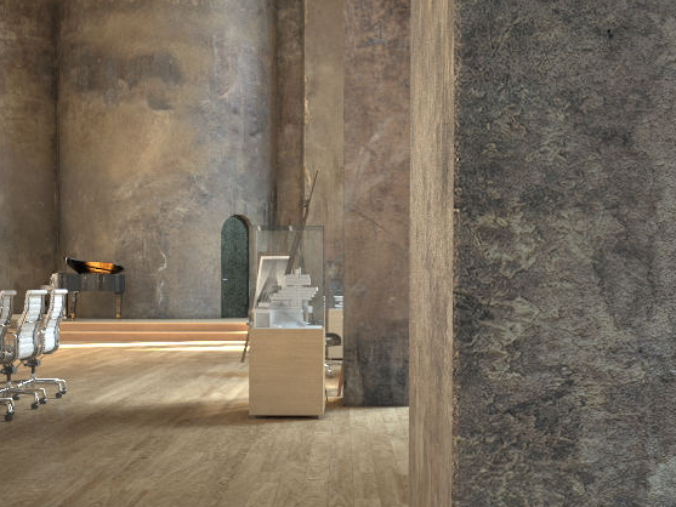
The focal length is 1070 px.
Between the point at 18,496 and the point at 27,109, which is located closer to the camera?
the point at 18,496

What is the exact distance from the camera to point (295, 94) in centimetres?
2490

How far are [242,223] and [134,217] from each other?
242 cm

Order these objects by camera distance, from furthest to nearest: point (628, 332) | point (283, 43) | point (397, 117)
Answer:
point (283, 43), point (397, 117), point (628, 332)

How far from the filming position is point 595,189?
171 cm

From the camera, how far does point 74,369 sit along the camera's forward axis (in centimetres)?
1340

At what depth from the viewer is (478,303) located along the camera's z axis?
1702mm

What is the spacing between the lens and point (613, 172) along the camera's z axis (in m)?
1.71

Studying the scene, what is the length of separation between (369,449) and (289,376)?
66.7 inches

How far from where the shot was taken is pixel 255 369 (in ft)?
27.7

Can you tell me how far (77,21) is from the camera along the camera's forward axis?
77.7 feet

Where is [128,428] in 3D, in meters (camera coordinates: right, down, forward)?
(-1.56, 1.30, 7.86)

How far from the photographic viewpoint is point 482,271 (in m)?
1.70

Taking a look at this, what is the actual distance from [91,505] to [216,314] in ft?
59.3

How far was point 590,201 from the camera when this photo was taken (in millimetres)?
1706

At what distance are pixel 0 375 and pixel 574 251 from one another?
11.7 meters

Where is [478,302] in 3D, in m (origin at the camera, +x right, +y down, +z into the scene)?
(0.23, 0.08, 1.70)

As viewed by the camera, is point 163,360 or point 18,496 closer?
point 18,496

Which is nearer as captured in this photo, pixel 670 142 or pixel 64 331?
pixel 670 142

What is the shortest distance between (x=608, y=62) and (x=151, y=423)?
22.6 ft

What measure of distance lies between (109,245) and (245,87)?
457 centimetres

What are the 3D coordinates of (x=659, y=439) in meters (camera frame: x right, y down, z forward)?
(0.52, 0.30, 1.69)

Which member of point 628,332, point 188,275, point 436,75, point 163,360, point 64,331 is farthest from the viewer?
point 188,275
